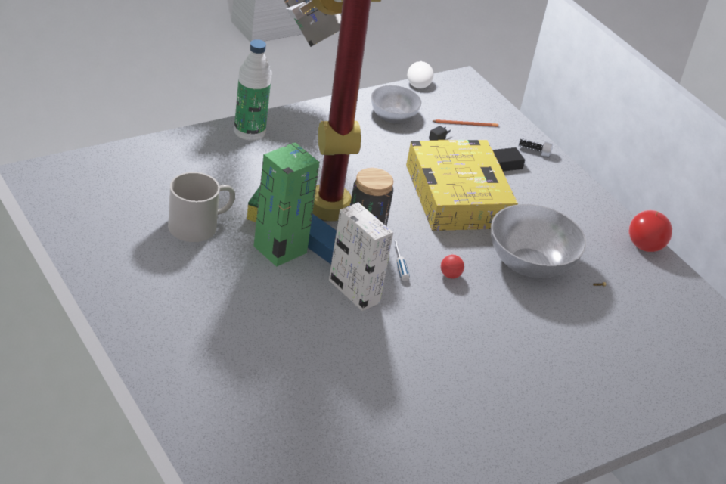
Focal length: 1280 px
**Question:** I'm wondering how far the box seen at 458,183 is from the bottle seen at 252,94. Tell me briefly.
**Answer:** I'd say 0.43 m.

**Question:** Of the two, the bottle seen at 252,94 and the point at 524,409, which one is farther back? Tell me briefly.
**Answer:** The bottle seen at 252,94 is further away.

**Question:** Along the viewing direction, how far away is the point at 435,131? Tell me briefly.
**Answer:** Roughly 2.59 m from the viewpoint.

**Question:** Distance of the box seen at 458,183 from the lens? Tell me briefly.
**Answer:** 2.40 m or so.

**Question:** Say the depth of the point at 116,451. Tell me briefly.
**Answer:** Around 1.71 m.

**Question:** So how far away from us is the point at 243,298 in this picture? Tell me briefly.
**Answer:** It's about 2.17 m away.

